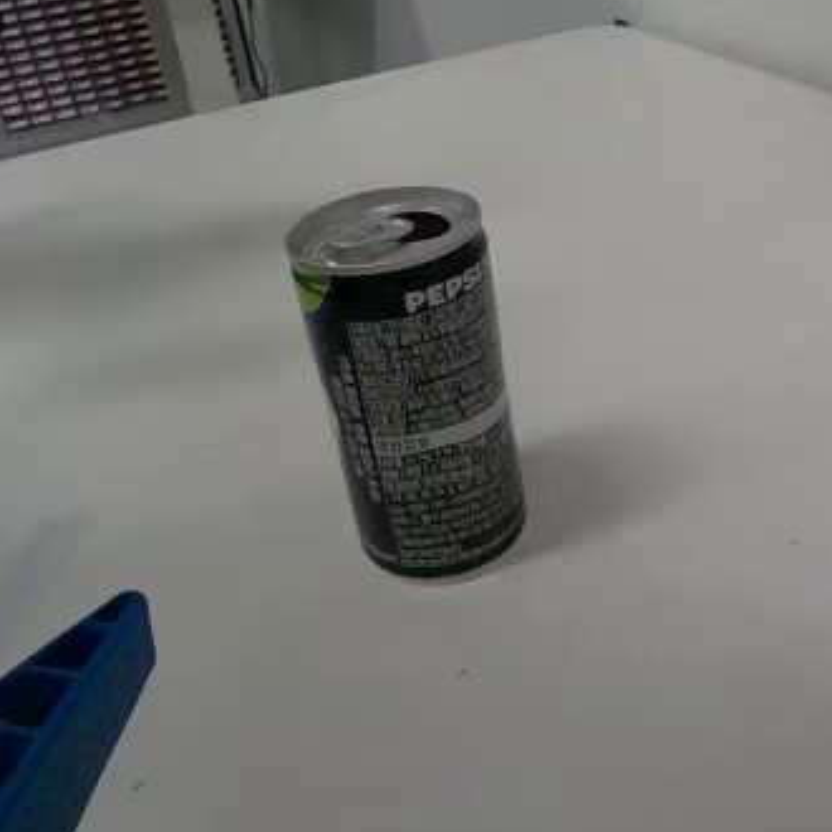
The can measures 1.9 in across.
The true length of the can, not its pixel size, is 4.4 in.
The depth of the can is 10.1 in.
